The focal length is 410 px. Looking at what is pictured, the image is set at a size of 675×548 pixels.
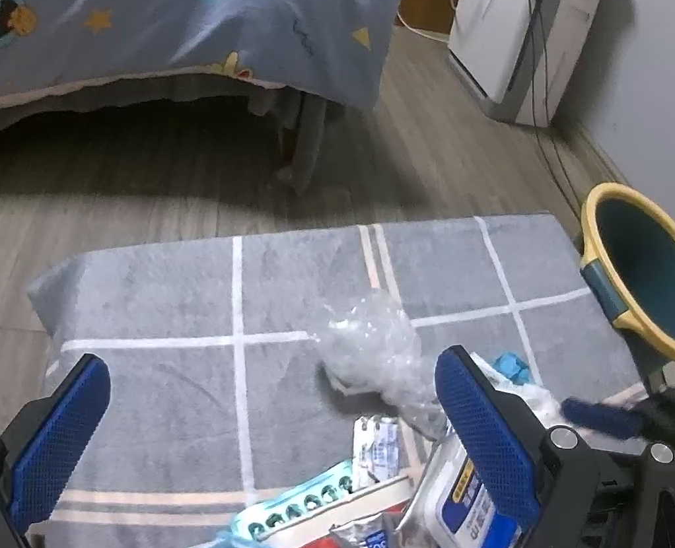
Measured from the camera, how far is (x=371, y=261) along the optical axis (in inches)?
14.13

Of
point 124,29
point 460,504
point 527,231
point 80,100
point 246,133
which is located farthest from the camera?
point 246,133

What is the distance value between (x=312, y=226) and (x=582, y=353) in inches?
18.47

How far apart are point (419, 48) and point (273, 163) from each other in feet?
2.82

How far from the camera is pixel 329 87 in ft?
1.89

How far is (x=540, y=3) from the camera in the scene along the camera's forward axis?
0.73 meters

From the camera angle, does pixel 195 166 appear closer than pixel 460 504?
No

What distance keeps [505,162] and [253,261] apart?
2.571ft

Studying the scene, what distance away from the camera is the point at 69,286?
0.29 meters

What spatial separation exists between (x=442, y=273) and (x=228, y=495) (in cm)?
25.6

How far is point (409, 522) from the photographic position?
16.8 centimetres

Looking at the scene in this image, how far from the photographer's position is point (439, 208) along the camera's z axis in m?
0.76

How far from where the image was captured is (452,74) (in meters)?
1.16

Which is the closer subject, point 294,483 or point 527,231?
point 294,483

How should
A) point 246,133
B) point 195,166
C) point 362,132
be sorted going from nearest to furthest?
point 195,166 < point 246,133 < point 362,132

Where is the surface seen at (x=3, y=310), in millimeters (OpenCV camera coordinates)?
(-510, 70, 472)

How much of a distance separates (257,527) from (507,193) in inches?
32.15

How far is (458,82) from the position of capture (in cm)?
112.4

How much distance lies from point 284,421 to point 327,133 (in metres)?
0.70

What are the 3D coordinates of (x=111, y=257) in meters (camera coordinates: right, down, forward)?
(-0.192, -0.012, 0.310)

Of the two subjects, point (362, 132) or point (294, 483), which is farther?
point (362, 132)

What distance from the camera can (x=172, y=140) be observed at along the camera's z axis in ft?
2.46

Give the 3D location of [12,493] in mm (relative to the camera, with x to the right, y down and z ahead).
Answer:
(-59, 44, 50)
